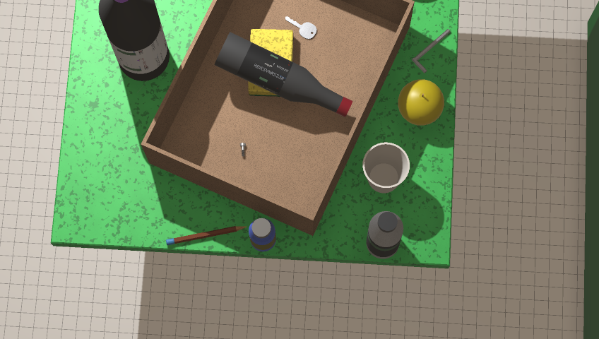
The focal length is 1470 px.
farther from viewpoint the surface at (569,92) vs the bottle at pixel (277,75): surface at (569,92)
the cup at pixel (386,167) depth estimate (metres): 2.4
camera distance difference the surface at (458,119) vs the surface at (258,42) (metres): 0.8
viewer distance to the hex key at pixel (427,49) (metres): 2.5
the surface at (218,227) camera distance (metres): 2.4
